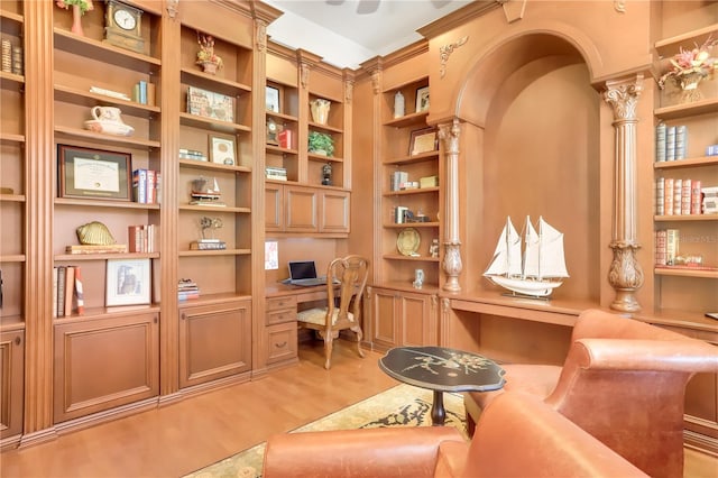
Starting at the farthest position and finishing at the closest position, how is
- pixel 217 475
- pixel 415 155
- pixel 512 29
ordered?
pixel 415 155
pixel 512 29
pixel 217 475

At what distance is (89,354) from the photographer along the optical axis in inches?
102

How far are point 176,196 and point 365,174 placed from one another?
2188 millimetres

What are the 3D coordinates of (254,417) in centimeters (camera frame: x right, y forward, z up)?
(-76, 272, -130)

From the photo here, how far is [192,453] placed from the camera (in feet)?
7.40

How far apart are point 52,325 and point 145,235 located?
33.3 inches

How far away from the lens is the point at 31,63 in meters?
2.38

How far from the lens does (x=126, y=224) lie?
304cm

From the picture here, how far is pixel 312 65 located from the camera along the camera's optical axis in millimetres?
4238

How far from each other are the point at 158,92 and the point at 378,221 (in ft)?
8.17

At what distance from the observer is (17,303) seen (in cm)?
254

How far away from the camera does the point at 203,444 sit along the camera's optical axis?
2355 millimetres

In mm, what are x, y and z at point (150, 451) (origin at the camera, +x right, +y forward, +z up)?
(-1264, 2281, -1291)

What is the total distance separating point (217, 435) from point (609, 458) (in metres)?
2.43

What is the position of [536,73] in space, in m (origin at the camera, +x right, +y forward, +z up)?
(1.66, 3.50, 1.54)

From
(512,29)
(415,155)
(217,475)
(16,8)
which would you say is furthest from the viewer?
(415,155)

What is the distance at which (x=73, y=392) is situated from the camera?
8.30ft

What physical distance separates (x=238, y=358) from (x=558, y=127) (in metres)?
3.54

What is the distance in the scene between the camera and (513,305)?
3.07m

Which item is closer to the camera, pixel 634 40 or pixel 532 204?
pixel 634 40

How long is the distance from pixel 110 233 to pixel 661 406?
357cm

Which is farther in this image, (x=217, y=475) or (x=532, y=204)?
(x=532, y=204)
